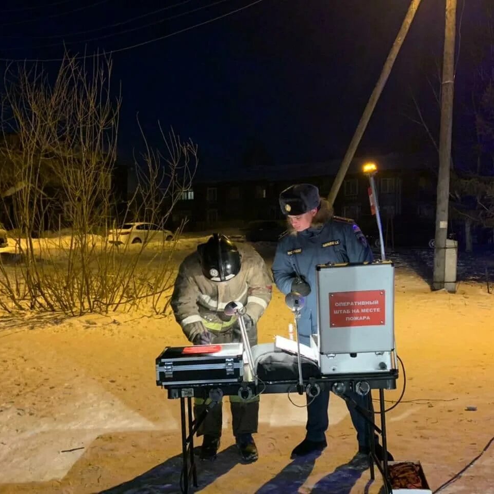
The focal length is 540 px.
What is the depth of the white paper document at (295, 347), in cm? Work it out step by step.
Edges: (275, 340), (318, 355)
Actual size ≈ 28.5 cm
Apparent size = √((318 - 275)² + (355 - 340)²) = 46 px
Distance from the camera = focal length × actual size / apparent size = 540 × 28.5 / 46 = 334.6 cm
